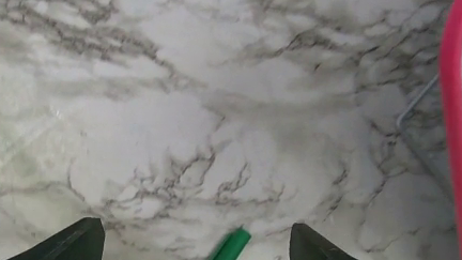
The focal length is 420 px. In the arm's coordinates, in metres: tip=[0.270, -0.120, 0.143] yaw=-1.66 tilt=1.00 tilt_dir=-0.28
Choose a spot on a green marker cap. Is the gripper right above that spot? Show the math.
Green marker cap: pixel (224, 256)
Where the gripper would land: (142, 226)
Gap right in the picture: about 0.053 m
Gap up in the picture: about -0.019 m
Picture right, in the arm's axes = (cos(yaw), sin(yaw)) = (cos(-1.66), sin(-1.66)) = (-0.089, -0.996)
Picture up, in the arm's axes = (-sin(yaw), cos(yaw)) = (0.996, -0.089)
Move = gap right * picture right + gap up * picture up = 0.053 * (-0.089, -0.996) + (-0.019) * (0.996, -0.089) = (-0.024, -0.051) m
Target = tip + move = (0.270, -0.120) + (-0.024, -0.051) = (0.246, -0.171) m
Distance to move = sqrt((-0.024)^2 + (-0.051)^2) = 0.056 m
Lined up (within 0.02 m)? 0.056 >= 0.02, so no
